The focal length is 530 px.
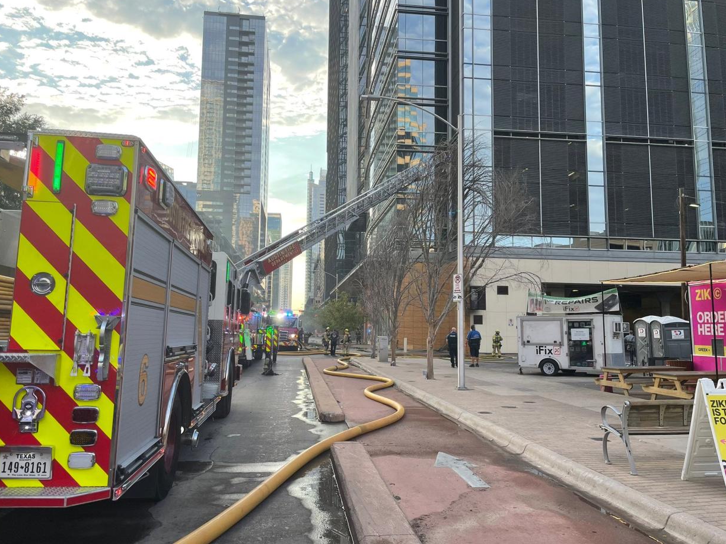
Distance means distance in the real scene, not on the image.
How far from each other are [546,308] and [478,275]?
17.4 metres

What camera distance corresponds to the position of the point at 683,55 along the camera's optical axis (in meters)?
42.2

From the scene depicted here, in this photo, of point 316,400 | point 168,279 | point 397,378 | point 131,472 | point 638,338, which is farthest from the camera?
point 638,338

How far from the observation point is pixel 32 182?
12.7ft

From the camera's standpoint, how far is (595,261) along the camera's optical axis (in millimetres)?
39964

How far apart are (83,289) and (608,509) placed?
492 centimetres

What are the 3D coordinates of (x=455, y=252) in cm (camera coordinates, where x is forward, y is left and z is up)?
(2812, -490, 106)

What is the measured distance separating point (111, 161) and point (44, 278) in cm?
99

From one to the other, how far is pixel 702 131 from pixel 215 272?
149ft

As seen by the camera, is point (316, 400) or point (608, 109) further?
point (608, 109)

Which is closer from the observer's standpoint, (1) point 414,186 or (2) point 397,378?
(2) point 397,378

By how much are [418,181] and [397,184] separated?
15.2 meters

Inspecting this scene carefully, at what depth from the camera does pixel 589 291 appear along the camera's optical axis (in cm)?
4147

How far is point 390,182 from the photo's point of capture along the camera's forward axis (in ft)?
114

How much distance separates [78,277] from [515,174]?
2362 centimetres

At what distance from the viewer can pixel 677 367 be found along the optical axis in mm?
13669

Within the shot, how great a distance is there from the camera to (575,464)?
239 inches

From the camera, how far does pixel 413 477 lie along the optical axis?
19.4 ft

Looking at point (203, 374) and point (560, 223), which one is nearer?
point (203, 374)

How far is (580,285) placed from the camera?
40.6m

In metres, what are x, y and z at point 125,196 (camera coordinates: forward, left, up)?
(3.98, 1.79, 0.57)

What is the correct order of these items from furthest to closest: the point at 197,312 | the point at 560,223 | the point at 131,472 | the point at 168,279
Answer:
the point at 560,223, the point at 197,312, the point at 168,279, the point at 131,472

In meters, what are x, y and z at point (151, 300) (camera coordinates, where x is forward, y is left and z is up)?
(4.55, 1.82, -0.25)
